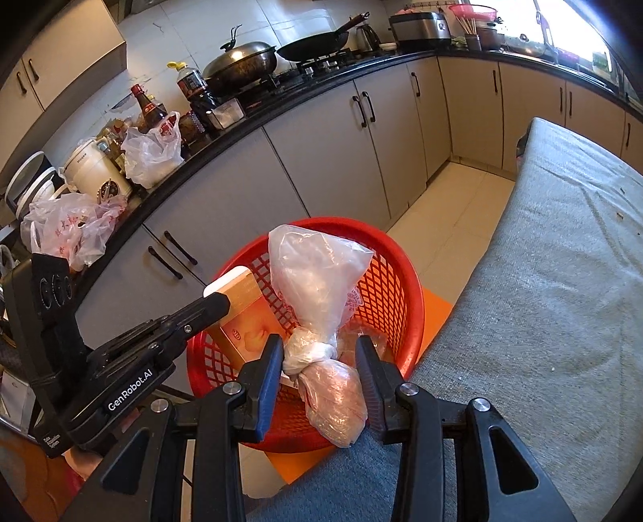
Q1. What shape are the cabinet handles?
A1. Slim, slightly curved bars

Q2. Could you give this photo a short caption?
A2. A robot gripper reaches toward a knotted plastic bag over a red basket in a kitchen.

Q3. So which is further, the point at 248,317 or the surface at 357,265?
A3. The point at 248,317.

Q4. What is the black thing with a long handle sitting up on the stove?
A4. It is a frying pan.

